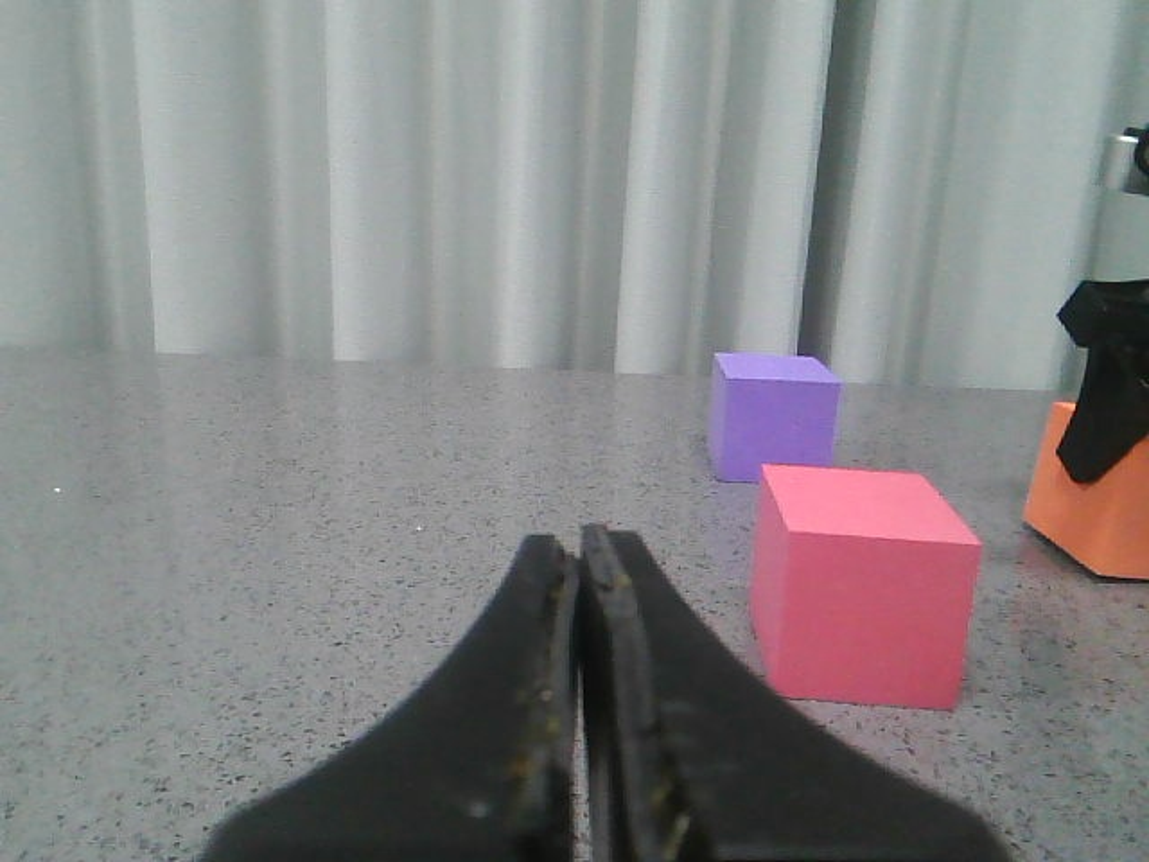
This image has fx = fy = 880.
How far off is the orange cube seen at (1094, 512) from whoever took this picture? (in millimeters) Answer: 392 millimeters.
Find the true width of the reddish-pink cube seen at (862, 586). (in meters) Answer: 0.081 meters.
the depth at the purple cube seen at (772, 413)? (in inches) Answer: 18.8 inches.
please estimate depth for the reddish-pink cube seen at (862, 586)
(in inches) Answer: 11.2 inches.
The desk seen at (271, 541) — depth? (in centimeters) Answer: 39.9 centimeters.
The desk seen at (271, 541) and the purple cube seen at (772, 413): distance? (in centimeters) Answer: 26.2 centimeters.
